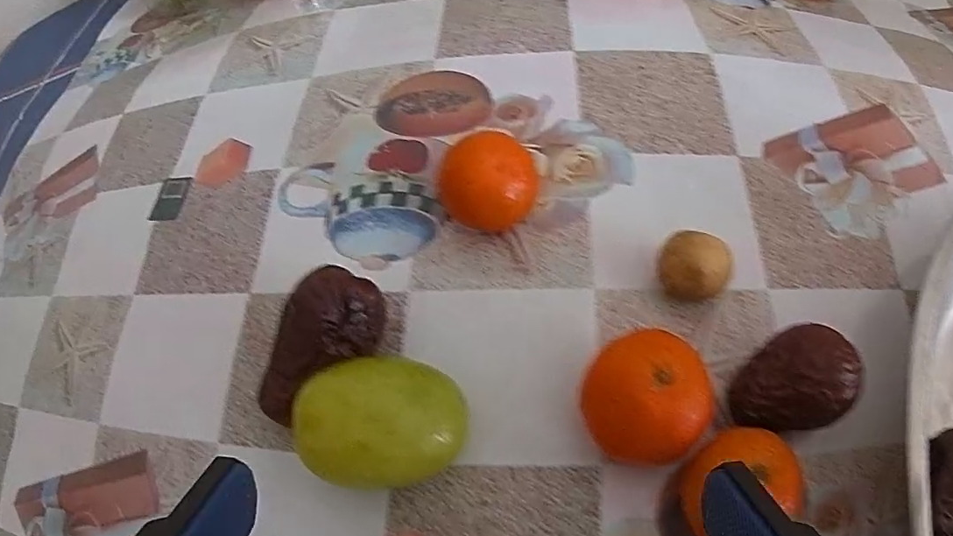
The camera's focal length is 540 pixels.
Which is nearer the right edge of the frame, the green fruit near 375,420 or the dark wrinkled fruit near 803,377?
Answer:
The dark wrinkled fruit
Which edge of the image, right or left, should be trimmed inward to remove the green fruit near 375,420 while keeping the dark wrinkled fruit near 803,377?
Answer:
Left
